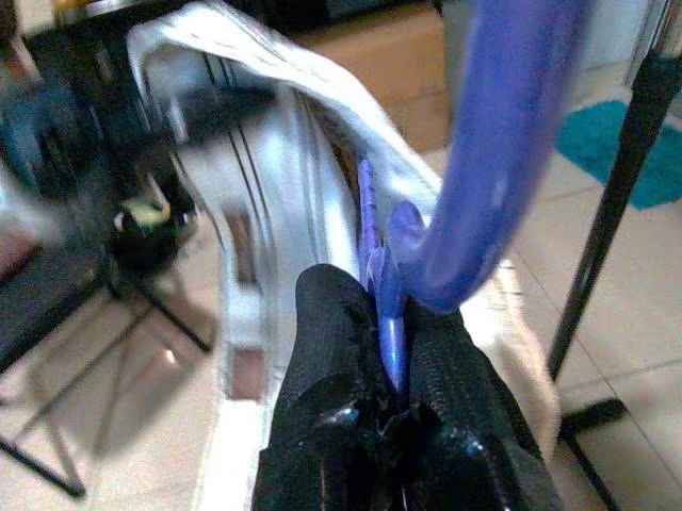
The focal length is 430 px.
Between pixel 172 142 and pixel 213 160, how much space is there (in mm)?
16

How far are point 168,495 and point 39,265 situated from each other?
0.52 m

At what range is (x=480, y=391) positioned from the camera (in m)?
0.06

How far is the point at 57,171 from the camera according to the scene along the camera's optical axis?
0.15 m

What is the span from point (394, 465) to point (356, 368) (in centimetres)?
1.5

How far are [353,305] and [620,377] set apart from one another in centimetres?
97.8

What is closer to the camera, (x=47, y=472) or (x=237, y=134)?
(x=237, y=134)

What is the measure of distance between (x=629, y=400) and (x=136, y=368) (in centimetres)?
108.8

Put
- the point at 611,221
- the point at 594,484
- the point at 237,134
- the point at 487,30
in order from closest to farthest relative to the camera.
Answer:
the point at 487,30, the point at 237,134, the point at 611,221, the point at 594,484

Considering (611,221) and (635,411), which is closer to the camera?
(611,221)

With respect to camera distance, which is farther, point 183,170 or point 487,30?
point 183,170

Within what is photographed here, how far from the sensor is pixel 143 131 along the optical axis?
0.525ft

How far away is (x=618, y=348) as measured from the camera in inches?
34.51

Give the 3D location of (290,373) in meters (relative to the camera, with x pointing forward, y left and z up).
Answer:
(0.063, 0.008, -0.018)

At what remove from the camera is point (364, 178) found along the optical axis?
0.386ft

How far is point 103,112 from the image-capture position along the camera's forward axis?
0.16 meters

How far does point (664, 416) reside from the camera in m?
0.80

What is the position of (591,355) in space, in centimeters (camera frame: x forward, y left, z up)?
(88.2, -51.6, -21.9)

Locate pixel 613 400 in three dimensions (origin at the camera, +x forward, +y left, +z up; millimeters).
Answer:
(814, -518, -290)

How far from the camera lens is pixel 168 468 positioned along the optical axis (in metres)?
0.87

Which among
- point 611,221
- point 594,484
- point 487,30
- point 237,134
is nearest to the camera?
point 487,30

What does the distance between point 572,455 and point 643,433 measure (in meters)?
0.13

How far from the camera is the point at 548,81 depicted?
0.184 ft
